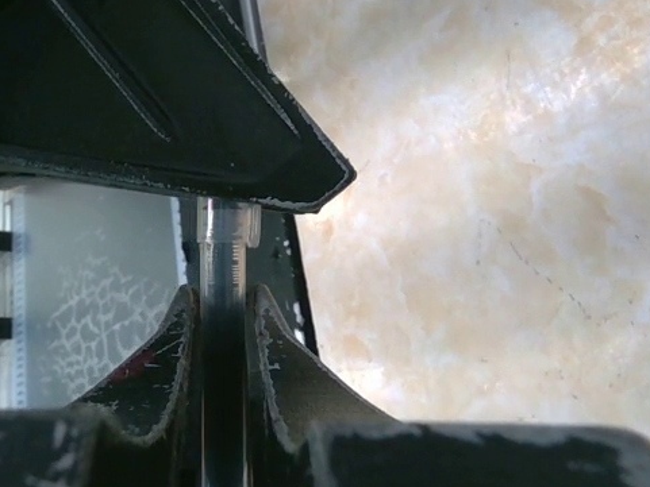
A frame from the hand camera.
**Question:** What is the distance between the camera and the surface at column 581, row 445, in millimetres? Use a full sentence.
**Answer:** Relative to the camera, the surface at column 581, row 445 sits at a depth of 36 mm.

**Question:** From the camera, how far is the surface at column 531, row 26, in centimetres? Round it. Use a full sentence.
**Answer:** The range from the camera to the surface at column 531, row 26 is 30 cm.

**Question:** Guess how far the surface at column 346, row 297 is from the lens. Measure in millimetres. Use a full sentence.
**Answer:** The surface at column 346, row 297 is at a depth of 365 mm.

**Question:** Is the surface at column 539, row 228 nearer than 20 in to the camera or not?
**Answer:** yes

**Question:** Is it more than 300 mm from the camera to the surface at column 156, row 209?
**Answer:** yes

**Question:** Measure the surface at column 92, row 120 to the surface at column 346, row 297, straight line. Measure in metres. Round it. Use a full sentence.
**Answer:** The surface at column 92, row 120 and the surface at column 346, row 297 are 0.27 m apart.

